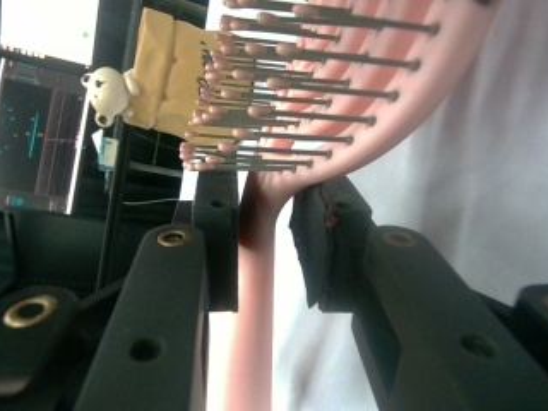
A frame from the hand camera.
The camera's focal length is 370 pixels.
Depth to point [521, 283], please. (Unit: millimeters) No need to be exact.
83 mm.

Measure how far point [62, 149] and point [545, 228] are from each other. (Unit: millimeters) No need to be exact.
1712 mm.

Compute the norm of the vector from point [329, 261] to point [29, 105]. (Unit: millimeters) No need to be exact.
1760 mm.

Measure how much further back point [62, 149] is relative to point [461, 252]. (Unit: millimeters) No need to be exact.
1394 mm.

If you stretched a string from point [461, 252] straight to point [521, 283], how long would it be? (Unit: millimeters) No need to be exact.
16 mm.

